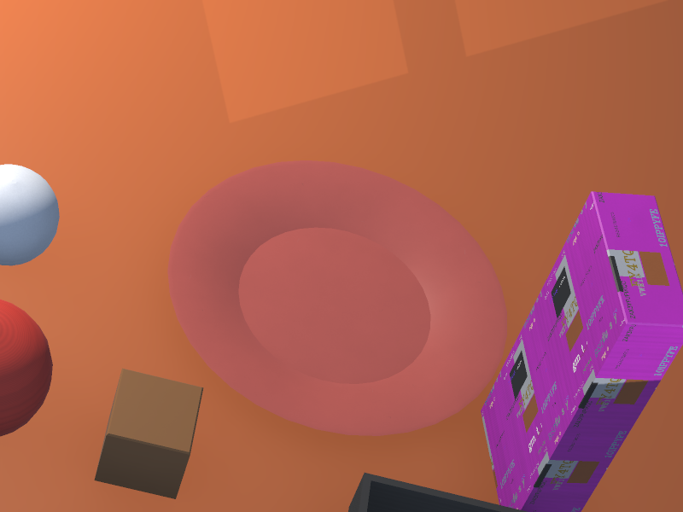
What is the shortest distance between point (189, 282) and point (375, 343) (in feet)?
0.370

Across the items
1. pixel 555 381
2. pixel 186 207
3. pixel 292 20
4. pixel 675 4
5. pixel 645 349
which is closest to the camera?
pixel 645 349

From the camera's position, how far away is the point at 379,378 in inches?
45.06

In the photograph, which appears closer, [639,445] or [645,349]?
[645,349]

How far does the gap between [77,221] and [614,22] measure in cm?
43.8

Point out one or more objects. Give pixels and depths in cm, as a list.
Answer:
- plate (337, 298): 117.5 cm

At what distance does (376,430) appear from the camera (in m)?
1.106

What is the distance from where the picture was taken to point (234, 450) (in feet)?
3.588

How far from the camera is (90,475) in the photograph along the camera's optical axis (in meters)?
1.062

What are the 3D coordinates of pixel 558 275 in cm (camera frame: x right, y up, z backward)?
(11.3, -1.0, -104.5)

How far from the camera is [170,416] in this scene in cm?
104.4

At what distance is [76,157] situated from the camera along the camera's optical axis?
3.943 ft

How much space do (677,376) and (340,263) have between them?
0.214 metres

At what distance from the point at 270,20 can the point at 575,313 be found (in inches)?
15.30

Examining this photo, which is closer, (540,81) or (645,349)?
(645,349)

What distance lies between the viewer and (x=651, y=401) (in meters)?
1.188

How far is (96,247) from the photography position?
3.809 feet

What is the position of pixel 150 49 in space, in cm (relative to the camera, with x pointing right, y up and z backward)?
(-12.1, 13.1, -127.5)
